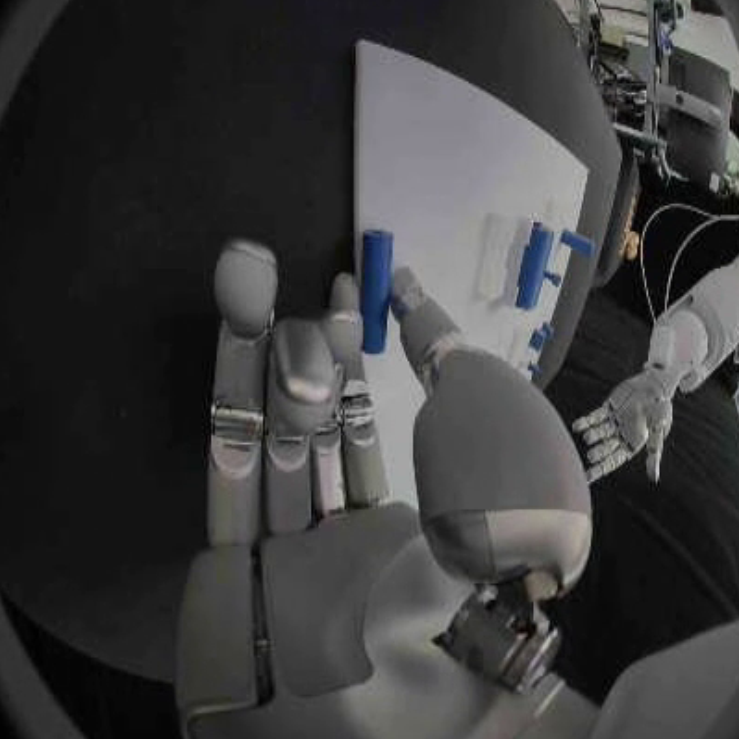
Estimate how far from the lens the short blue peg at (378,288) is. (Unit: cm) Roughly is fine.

The depth is 12 cm.

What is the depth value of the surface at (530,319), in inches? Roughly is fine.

That's 11 in.

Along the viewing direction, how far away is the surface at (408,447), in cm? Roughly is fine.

About 23 cm.

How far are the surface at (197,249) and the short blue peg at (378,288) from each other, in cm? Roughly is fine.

8 cm

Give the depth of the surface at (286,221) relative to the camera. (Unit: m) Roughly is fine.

It's 0.09 m away.

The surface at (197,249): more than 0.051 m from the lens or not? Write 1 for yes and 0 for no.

1

